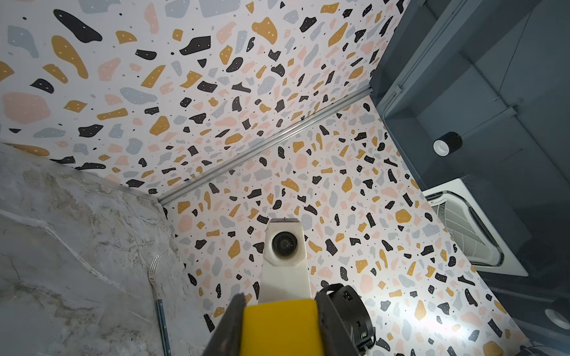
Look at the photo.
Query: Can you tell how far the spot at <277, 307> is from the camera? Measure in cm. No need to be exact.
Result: Estimated at 8 cm.
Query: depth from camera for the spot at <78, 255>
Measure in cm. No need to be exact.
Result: Roughly 37 cm.
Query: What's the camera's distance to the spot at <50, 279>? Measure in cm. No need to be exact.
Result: 31 cm.
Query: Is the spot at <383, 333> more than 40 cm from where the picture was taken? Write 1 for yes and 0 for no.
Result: 1
